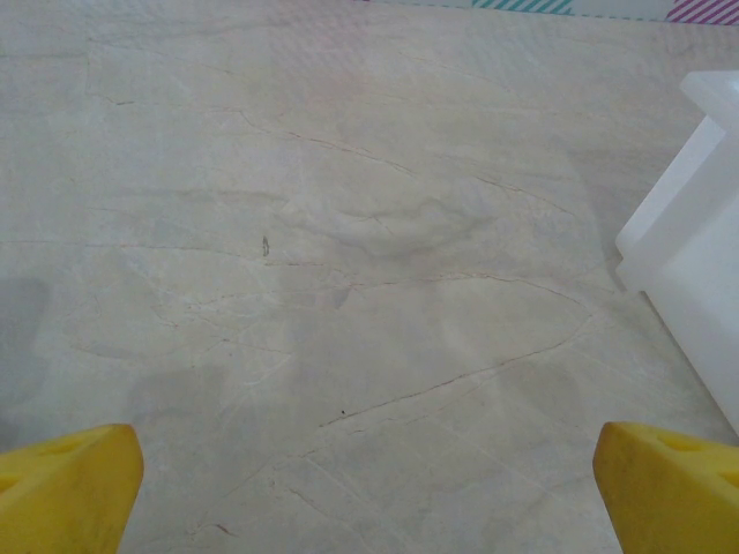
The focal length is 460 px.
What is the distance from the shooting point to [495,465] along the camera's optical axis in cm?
14.5

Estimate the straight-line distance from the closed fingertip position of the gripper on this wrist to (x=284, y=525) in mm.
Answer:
57

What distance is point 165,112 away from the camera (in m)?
0.247

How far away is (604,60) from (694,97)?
0.673 ft

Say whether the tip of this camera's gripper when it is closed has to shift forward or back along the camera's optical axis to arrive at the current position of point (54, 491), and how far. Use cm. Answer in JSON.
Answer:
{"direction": "back", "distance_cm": 2.4}

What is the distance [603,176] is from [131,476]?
24.9 centimetres

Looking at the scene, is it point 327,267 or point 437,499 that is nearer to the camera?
point 437,499

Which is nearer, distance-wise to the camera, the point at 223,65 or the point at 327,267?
the point at 327,267

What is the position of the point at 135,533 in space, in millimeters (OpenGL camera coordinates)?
(-64, -72, -126)

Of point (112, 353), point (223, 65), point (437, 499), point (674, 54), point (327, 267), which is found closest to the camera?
point (437, 499)

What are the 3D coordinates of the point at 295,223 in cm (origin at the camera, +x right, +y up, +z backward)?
(-3.0, 2.5, -20.3)

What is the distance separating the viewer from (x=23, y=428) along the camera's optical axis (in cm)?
14.1

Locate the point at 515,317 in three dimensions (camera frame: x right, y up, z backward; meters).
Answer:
(0.061, -0.016, -0.180)

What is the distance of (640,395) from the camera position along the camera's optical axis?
16.4cm

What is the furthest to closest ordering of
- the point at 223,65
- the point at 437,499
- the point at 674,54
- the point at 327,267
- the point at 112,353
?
the point at 674,54 > the point at 223,65 > the point at 327,267 > the point at 112,353 > the point at 437,499

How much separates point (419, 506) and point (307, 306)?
0.081 meters

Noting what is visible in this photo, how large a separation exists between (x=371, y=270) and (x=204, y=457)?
9.3cm

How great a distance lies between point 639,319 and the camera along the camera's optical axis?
0.184 meters

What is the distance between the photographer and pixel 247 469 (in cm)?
13.9

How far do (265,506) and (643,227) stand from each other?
6.94 inches

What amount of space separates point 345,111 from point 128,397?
18.7 centimetres

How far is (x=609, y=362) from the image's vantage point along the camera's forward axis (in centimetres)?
17.1

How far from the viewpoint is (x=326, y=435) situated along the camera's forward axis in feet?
0.481

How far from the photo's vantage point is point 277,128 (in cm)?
24.4

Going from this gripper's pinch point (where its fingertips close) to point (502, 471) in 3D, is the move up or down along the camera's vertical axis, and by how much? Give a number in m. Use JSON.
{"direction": "down", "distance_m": 0.026}

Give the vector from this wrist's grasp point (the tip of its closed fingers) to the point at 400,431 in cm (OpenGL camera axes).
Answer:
(1.2, -1.5, -5.7)
